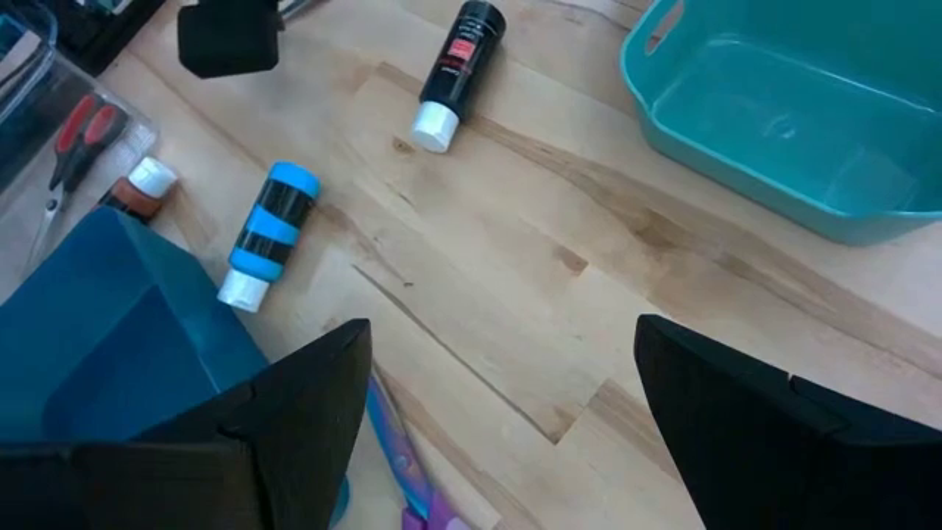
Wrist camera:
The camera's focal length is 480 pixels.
Which has fewer pixel columns between it and the image's left edge: the blue bottle @ [268, 233] or the black bottle @ [454, 74]?
Answer: The blue bottle
In a top-bottom mirrored copy of this photo, which side shows the small green bin @ [795, 118], right or left?
Answer: Right
If the photo were rotated 90 degrees clockwise, which would be further left: the blue bottle @ [268, 233] or the black bottle @ [454, 74]?
Answer: The blue bottle
